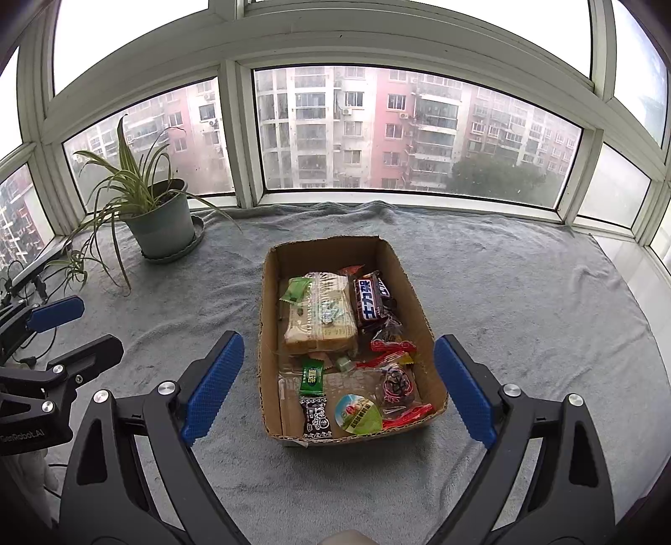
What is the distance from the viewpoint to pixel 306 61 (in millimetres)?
360

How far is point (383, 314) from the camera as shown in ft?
0.915

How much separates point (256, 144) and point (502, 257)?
55.0 cm

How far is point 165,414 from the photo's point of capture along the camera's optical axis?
0.055 m

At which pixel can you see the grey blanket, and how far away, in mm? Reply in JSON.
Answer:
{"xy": [503, 302], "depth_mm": 354}

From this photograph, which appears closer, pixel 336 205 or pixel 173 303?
pixel 173 303

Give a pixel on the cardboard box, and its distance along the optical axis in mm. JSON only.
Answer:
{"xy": [268, 335], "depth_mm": 271}

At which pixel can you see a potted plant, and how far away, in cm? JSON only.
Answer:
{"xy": [157, 224], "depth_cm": 36.4}

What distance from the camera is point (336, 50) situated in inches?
12.88

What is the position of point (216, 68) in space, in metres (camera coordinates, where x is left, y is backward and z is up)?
(0.223, -0.335, 0.363)

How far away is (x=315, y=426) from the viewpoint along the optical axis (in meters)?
0.221

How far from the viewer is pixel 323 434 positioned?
217 millimetres

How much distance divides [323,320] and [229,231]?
0.317 metres

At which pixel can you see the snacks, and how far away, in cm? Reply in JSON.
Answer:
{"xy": [321, 312], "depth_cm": 29.1}

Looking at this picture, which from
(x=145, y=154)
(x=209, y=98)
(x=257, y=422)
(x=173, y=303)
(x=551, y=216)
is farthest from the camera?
(x=551, y=216)

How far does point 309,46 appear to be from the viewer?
0.312 m

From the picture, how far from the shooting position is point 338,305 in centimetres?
29.5

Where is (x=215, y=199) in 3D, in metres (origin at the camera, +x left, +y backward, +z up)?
(0.288, -0.556, 0.155)

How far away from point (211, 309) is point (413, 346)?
0.282m

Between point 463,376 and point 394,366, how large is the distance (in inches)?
7.10

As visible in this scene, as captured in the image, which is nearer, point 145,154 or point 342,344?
point 342,344
